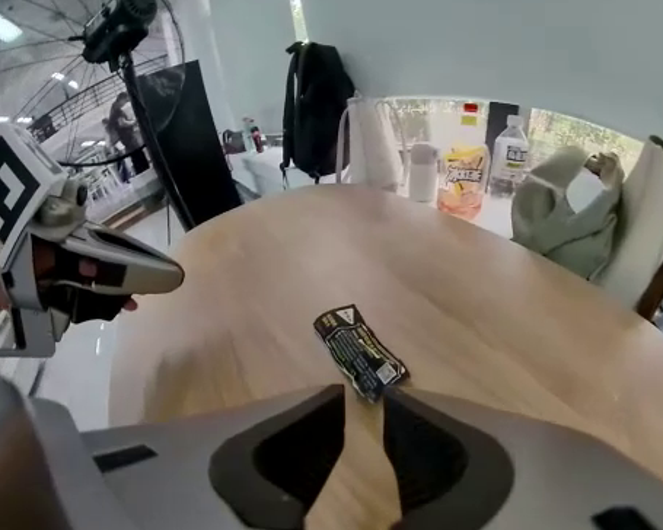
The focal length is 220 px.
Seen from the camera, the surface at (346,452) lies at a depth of 11.0 cm.
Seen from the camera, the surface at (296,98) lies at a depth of 68.0 cm.
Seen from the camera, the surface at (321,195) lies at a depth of 44.1 cm.
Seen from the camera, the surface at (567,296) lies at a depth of 15.1 cm.
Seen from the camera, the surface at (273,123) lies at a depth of 125.5 cm.
